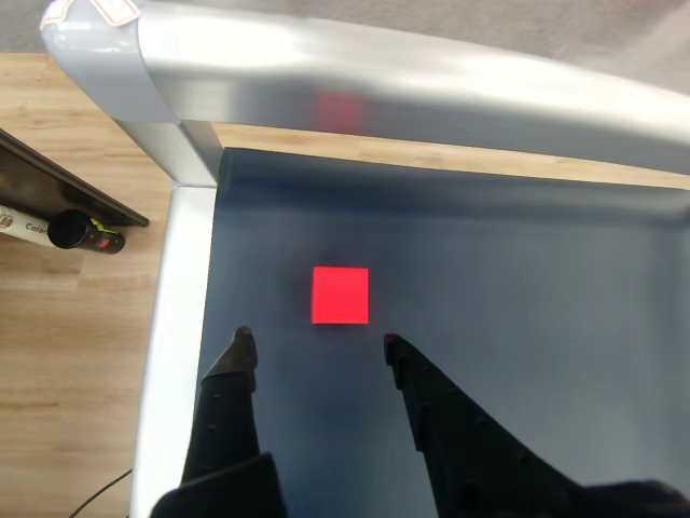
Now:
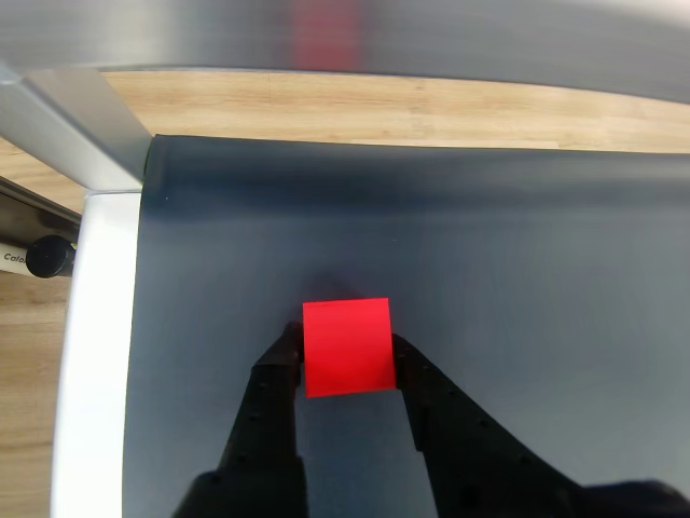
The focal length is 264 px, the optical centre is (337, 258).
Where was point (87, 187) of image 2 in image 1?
[177, 180]
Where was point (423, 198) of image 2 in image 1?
[414, 206]
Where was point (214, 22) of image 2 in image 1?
[302, 109]
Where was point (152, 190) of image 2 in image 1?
[224, 187]
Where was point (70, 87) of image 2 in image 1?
[197, 123]
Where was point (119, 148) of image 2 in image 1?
[210, 158]
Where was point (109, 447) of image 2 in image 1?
[190, 357]
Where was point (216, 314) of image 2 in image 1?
[264, 276]
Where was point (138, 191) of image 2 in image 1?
[214, 187]
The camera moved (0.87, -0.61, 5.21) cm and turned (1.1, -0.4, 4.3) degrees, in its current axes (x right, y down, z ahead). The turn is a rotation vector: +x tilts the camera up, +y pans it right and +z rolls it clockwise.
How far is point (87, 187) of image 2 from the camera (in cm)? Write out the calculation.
Same point in image 1: (177, 180)
Lens distortion: small
With the camera's turn undone = (177, 180) rotated by (-1.1, 0.4, -4.3) degrees = (175, 198)
Parallax in x = 175 - 87 = 88 px
Pixels from centre = 175 - 337 = -162 px
Depth = (focal length · move right - pixels from centre · move ahead) / parallax = (264 · 0.87 - (-162) · 5.21) / 88 = (229.68 - (-844.02)) / 88 = 1073.7 / 88 = 12.2 cm
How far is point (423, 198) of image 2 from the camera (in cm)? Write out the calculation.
Same point in image 1: (414, 206)
Lens distortion: small
With the camera's turn undone = (414, 206) rotated by (-1.1, 0.4, -4.3) degrees = (412, 205)
Parallax in x = 412 - 423 = -11 px
Pixels from centre = 412 - 337 = 75 px
Depth = (focal length · move right - pixels from centre · move ahead) / parallax = (264 · 0.87 - 75 · 5.21) / (-11) = (229.68 - 390.75) / (-11) = -161.07 / (-11) = 14.6 cm
